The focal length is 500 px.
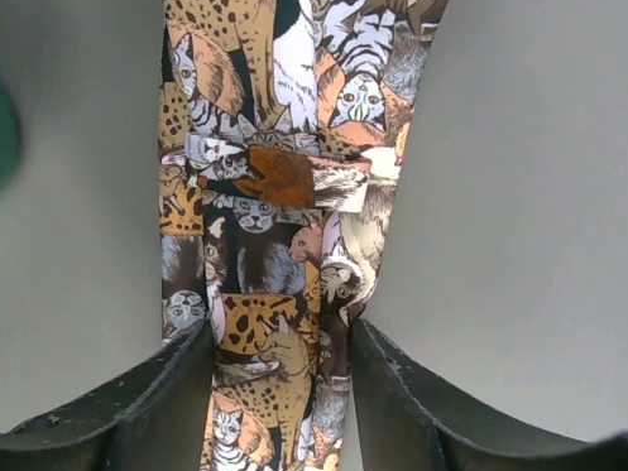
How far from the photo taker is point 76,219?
140 mm

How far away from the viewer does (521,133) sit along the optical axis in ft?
0.440

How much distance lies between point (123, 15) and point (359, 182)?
7.4 cm

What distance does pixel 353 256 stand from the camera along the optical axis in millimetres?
126

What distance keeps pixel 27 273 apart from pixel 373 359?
4.20 inches

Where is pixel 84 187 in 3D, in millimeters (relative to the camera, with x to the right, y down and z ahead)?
(-65, -14, 138)

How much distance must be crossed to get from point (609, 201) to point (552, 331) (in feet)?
0.134

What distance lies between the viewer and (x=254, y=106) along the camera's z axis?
113 mm

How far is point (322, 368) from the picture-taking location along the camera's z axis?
13.7 cm

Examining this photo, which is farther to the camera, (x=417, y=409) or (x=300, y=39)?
(x=300, y=39)

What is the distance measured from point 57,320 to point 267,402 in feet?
0.234

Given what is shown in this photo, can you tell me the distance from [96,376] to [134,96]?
89 millimetres

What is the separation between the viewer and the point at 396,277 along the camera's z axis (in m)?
0.145

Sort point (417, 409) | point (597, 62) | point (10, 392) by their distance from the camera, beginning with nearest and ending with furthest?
1. point (417, 409)
2. point (597, 62)
3. point (10, 392)

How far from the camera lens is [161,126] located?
11.9 cm

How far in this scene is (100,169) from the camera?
0.137 m

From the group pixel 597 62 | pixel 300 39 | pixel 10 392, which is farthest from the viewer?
pixel 10 392

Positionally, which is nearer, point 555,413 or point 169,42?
point 169,42

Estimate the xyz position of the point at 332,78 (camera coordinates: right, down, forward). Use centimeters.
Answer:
(0.4, -3.5, 11.3)

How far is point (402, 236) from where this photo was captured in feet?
0.465

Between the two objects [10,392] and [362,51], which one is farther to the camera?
[10,392]

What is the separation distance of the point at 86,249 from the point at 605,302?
0.154m

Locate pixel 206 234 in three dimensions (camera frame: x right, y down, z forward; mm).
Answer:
(-27, 0, 124)
